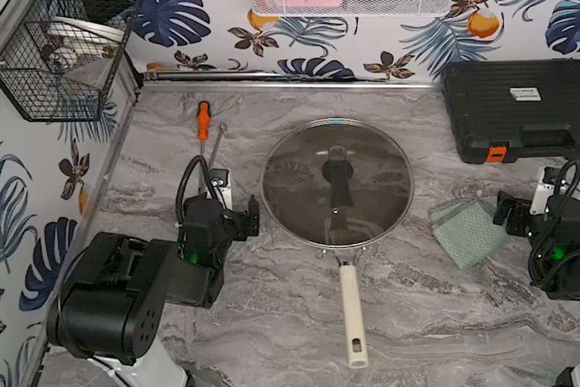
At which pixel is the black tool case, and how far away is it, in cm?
(543, 105), 111.0 cm
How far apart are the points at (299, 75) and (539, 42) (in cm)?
61.6
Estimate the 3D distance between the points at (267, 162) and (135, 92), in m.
0.494
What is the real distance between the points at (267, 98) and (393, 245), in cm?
49.6
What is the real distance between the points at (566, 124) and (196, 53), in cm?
90.8
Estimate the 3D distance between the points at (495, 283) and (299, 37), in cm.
70.1
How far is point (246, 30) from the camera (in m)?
1.150
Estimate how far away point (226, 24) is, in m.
1.135
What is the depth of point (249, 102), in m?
1.216
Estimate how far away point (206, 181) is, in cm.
80.8
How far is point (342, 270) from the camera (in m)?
0.834
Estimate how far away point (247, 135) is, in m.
1.141
